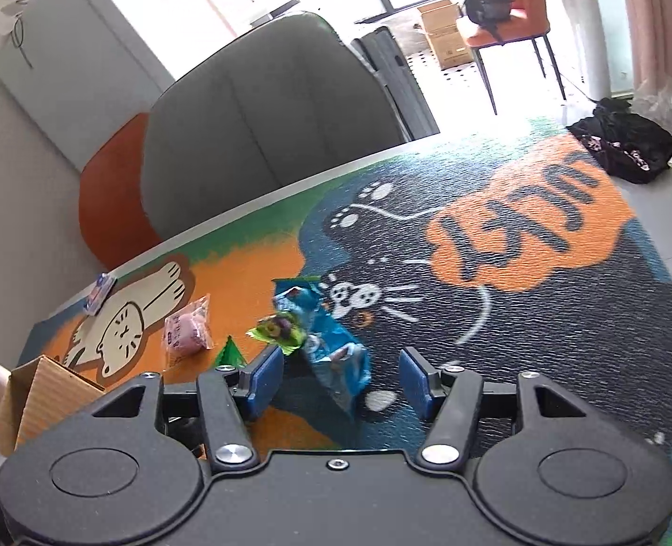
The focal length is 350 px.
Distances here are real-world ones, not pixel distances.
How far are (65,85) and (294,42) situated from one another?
0.74 meters

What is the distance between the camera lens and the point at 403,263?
0.754 ft

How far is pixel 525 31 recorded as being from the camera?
1047 mm

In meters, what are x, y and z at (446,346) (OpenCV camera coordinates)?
(0.060, 0.040, 0.180)

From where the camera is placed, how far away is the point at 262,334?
0.738 feet

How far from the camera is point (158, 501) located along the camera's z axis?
1.61 inches

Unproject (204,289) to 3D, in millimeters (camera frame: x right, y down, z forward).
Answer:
(-129, 16, 328)

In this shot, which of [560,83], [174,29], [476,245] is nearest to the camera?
[476,245]

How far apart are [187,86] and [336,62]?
10.74 inches

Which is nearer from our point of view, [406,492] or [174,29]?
[406,492]

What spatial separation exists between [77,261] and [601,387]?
1199mm

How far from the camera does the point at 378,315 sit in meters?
0.21

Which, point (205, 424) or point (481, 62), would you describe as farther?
point (481, 62)

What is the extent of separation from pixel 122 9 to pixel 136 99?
24.8 cm

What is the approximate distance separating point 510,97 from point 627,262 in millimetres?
1742

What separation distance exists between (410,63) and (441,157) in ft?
8.15

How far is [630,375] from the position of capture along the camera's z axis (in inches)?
4.64

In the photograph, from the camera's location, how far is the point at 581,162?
0.20m

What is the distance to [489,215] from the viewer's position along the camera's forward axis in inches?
8.54

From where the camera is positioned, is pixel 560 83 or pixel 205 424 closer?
pixel 205 424

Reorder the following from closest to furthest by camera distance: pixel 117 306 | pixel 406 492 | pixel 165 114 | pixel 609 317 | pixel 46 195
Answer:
1. pixel 406 492
2. pixel 609 317
3. pixel 117 306
4. pixel 165 114
5. pixel 46 195

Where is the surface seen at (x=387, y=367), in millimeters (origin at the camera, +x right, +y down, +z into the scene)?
(29, 53, 190)

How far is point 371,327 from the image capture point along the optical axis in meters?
0.21
